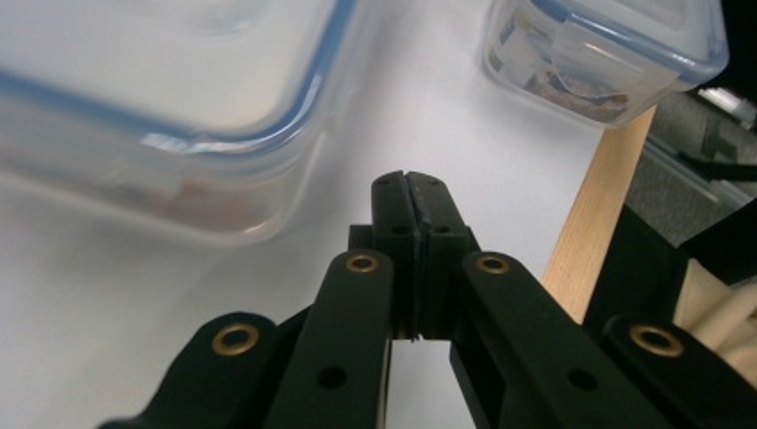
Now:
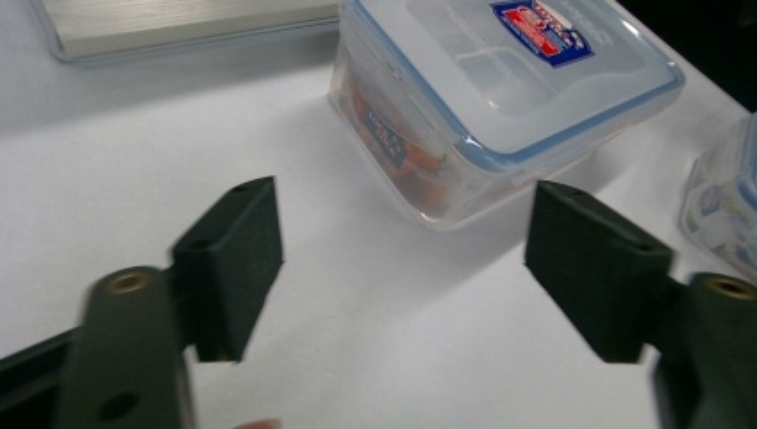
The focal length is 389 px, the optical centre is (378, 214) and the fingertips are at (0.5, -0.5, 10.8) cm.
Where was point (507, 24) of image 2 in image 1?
out of view
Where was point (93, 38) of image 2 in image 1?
out of view
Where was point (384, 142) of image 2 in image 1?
out of view
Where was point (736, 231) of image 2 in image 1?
[539, 52]
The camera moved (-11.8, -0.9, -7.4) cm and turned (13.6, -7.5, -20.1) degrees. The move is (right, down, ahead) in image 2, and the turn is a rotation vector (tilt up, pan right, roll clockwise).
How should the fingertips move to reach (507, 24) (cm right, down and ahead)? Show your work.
Match in image 1: out of view, so can't triangulate
Depth by eye: about 20.0 cm
Right of the camera = (x - centre x) * depth / focal length = (507 - 378) * 20.0 / 389 = 6.6 cm
Down from the camera = (y - centre y) * depth / focal length = (24 - 214) * 20.0 / 389 = -9.8 cm
Offset = (right, down, depth) - fingertips = (6.6, -9.8, 20.0) - (0.5, -0.5, 10.8) = (6.1, -9.3, 9.2) cm
Between the fingers? no
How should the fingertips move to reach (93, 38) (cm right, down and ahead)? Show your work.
Match in image 1: out of view, so can't triangulate
Depth by eye: about 19.5 cm
Right of the camera: about -14.5 cm
Down from the camera: about -8.9 cm
Offset = (right, down, depth) - fingertips = (-14.5, -8.9, 19.5) - (0.5, -0.5, 10.8) = (-15.0, -8.4, 8.7) cm
Between the fingers? no
